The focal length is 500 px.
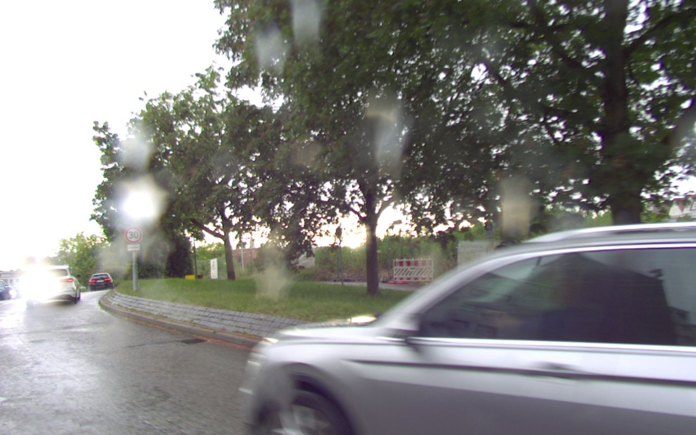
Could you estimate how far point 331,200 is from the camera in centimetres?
1539

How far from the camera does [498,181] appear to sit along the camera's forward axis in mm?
7656

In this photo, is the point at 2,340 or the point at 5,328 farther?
the point at 5,328

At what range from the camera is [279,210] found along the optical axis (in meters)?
13.8

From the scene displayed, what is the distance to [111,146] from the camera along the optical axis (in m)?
20.4

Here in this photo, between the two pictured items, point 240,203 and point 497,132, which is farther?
point 240,203

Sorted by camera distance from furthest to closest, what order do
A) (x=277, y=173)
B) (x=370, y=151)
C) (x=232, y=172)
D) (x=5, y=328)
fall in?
(x=232, y=172) > (x=277, y=173) > (x=5, y=328) > (x=370, y=151)

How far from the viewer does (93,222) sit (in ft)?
96.1

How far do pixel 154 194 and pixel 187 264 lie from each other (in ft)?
47.1

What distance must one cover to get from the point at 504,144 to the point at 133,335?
8107mm

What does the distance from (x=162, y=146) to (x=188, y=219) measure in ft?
12.0

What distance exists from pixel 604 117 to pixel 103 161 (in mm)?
18134

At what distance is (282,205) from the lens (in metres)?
13.8

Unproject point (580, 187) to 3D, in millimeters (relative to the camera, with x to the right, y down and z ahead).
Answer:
(3117, -386, 6965)

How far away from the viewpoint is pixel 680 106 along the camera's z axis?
7799 millimetres

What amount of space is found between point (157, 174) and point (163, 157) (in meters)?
0.89

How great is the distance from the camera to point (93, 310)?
55.0 feet

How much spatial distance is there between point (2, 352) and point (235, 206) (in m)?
7.43

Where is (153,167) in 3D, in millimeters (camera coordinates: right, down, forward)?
(-7829, -1933, 20069)

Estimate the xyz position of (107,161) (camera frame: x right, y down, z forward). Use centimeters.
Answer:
(-967, -219, 1999)

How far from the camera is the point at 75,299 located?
18544 mm

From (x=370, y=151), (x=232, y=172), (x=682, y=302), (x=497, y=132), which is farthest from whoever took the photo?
(x=232, y=172)
